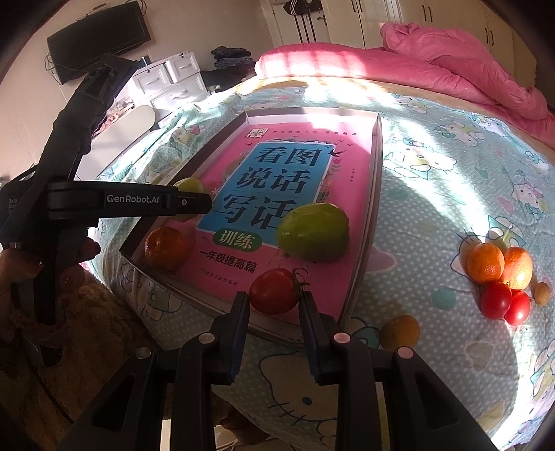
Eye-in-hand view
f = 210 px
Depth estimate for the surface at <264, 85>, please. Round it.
58cm
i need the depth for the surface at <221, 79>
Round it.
131cm
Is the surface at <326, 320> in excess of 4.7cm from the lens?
yes
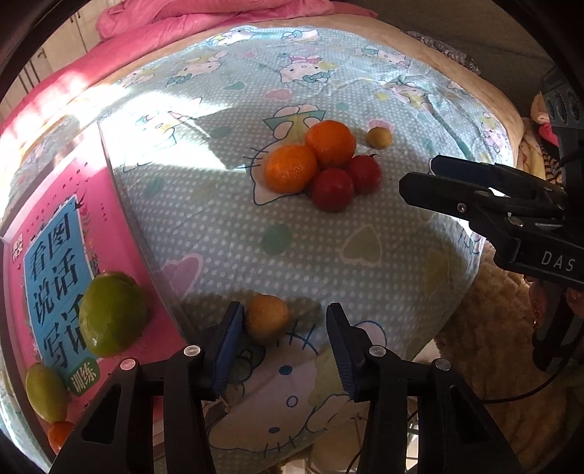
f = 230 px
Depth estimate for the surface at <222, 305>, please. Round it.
13cm
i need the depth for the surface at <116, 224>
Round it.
14cm
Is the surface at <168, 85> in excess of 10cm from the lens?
yes
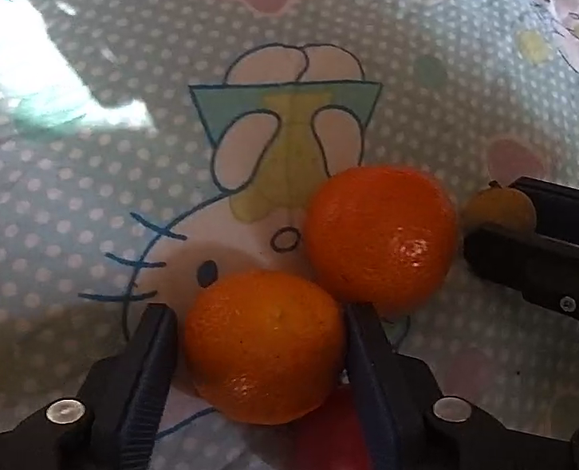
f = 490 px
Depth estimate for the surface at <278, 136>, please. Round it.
15cm
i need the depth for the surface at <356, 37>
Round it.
17cm
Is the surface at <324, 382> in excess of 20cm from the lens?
no
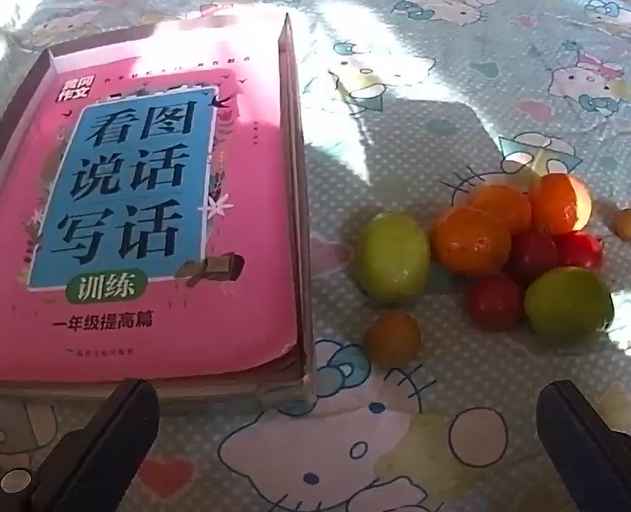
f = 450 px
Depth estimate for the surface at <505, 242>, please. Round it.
22cm
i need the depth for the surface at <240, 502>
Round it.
19cm
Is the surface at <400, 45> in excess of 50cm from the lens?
no
